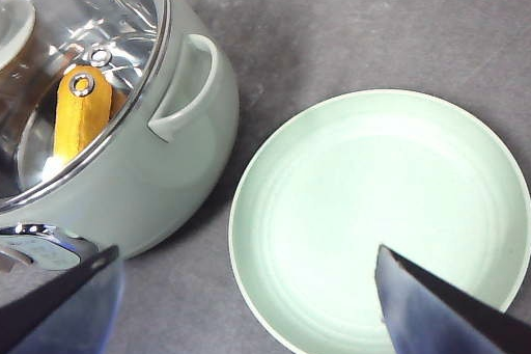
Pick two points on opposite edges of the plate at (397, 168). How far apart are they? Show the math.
Physical span ≈ 19.8 cm
Edge pixels: (248, 303), (507, 148)
Apparent span = √((507 - 248)² + (303 - 148)²) = 302 px
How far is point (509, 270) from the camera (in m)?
0.28
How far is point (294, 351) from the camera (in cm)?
29.8
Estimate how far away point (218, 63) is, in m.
0.30
